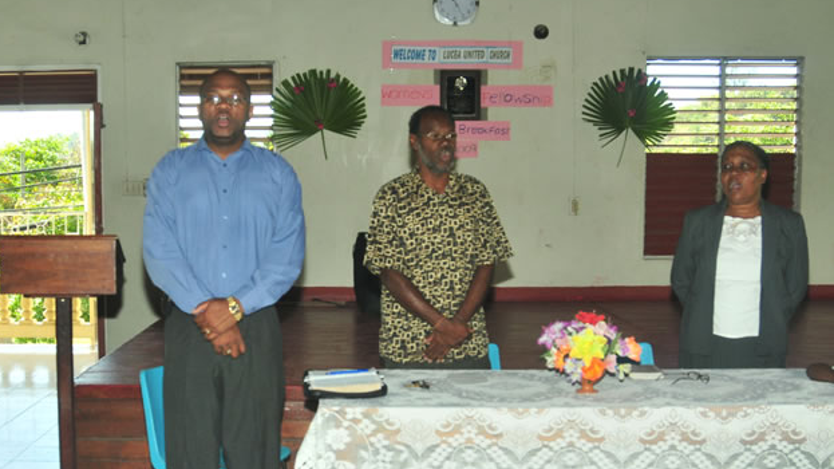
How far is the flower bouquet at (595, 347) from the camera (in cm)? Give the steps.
Edge pixels: (550, 323), (624, 378)
Physical size: about 30.3 cm
Size in pixels = sqrt((624 - 550)^2 + (378 - 323)^2) = 92 px
Focal length: about 920 px
Distance = focal length * physical size / size in pixels = 920 * 30.3 / 92 = 303.0 cm
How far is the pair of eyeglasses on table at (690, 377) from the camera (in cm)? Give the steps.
Edge pixels: (672, 378), (710, 377)
Physical size: about 13.4 cm
Size in pixels = sqrt((710 - 672)^2 + (378 - 377)^2) = 38 px
Distance = focal length * physical size / size in pixels = 920 * 13.4 / 38 = 324.4 cm
